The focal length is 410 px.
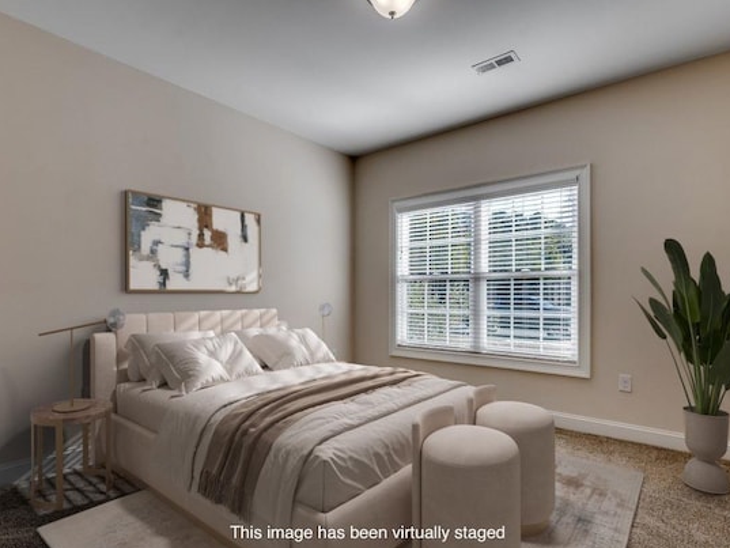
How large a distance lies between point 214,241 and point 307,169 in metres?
1.47

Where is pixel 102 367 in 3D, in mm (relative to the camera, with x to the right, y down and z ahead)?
(-1776, 636, 2787)

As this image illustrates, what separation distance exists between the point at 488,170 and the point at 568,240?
3.38 ft

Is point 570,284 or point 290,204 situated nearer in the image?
point 570,284

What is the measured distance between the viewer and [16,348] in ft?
8.50

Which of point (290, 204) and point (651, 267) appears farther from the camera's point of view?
point (290, 204)

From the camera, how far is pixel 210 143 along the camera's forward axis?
3.68 metres

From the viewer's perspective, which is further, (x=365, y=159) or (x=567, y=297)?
(x=365, y=159)

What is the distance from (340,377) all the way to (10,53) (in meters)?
2.93

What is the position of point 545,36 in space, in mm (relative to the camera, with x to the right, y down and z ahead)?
(1197, -1574, 2735)

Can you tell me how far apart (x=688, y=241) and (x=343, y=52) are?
290 cm

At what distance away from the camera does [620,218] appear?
335 cm

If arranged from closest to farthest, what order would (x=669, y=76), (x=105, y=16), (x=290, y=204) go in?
(x=105, y=16), (x=669, y=76), (x=290, y=204)

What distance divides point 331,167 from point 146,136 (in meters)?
2.13

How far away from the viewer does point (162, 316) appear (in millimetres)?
3204

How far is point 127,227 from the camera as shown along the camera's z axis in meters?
3.10

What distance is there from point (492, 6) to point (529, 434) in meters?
2.41

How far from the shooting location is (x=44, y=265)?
2.70 m

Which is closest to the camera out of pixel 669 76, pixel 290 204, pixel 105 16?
pixel 105 16

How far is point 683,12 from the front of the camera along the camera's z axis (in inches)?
98.8

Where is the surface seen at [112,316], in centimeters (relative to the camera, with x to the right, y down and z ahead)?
(-171, 29, 278)

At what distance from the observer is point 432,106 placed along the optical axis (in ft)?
12.5

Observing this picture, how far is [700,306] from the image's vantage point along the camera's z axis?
2.48 metres
